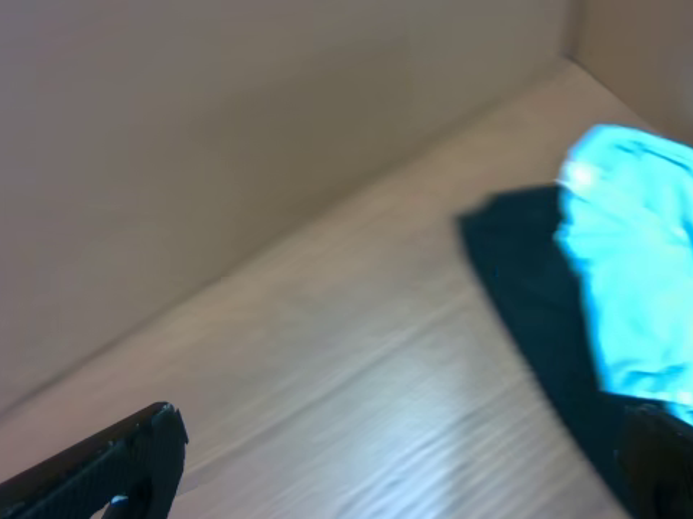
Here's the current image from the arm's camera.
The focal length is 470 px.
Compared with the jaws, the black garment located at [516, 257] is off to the right.
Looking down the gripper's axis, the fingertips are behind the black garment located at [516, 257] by 33.4 cm.
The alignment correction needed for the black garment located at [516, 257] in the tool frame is 10.6 cm right and 11.3 cm down.
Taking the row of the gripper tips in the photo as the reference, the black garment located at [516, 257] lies above it.
